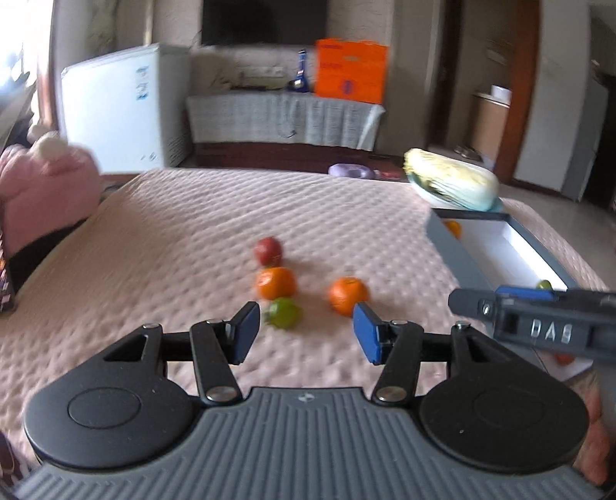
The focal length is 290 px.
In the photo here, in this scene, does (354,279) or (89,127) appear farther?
(89,127)

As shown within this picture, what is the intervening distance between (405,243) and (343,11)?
2.038 metres

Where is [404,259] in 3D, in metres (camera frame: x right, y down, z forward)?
(0.125, 0.023, 0.355)

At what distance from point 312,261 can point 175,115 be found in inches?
70.19

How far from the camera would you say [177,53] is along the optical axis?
1.456 m

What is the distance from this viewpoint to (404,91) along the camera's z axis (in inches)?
73.10

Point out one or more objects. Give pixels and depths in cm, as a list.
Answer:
- red fruit (268, 250): 31.2 cm
- green fruit (284, 312): 24.6 cm
- white freezer (116, 115): 139.1 cm
- blue plate (420, 190): 48.5 cm

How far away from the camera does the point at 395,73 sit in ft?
5.855

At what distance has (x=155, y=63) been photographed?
1242 mm

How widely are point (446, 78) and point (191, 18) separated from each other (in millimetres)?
2845

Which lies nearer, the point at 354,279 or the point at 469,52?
the point at 354,279

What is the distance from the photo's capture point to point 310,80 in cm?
181.2

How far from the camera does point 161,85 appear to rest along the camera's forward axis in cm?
137.0

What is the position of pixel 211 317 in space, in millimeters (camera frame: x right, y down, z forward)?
(-90, 72, 255)

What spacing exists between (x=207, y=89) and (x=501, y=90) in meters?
2.983

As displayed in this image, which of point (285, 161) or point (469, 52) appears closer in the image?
point (285, 161)

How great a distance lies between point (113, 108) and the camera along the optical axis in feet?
4.468

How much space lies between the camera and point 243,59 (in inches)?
70.71
